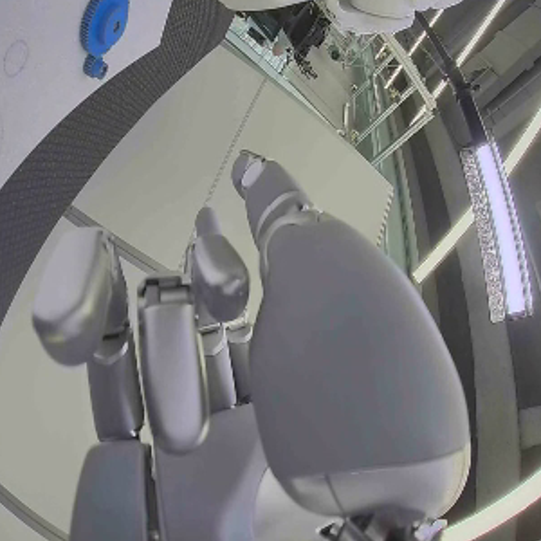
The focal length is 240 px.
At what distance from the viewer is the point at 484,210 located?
473 mm

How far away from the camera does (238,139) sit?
124.2 cm

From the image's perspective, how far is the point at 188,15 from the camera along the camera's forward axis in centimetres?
33.2

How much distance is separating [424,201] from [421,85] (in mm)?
1805

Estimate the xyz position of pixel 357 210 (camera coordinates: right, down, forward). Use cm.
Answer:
(51.0, -28.0, 135.9)

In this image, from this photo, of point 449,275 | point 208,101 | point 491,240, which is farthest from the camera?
point 449,275

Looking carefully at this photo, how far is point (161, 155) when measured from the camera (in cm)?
105.7

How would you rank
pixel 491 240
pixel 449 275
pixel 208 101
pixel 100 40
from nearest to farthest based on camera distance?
pixel 100 40 → pixel 491 240 → pixel 208 101 → pixel 449 275

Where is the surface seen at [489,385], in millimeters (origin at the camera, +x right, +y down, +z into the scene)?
(2060, 896, 1670)

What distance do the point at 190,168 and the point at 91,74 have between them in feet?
3.30

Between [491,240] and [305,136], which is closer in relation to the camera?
[491,240]

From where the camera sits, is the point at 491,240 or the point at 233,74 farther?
the point at 233,74

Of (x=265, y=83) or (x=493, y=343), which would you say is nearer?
(x=265, y=83)

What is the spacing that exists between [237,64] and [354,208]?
3.049ft

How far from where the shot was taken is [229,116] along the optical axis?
3.963 ft

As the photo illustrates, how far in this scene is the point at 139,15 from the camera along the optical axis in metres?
0.21

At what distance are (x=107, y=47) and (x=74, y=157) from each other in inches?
6.01

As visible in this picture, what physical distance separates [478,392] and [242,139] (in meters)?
2.73

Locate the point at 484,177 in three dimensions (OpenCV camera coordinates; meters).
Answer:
(0.553, -0.188, 0.470)

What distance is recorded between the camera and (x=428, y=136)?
8.416 ft

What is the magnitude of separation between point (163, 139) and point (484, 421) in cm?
313.2

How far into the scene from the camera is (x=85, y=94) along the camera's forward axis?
212mm

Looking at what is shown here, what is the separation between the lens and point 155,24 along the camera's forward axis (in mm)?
262
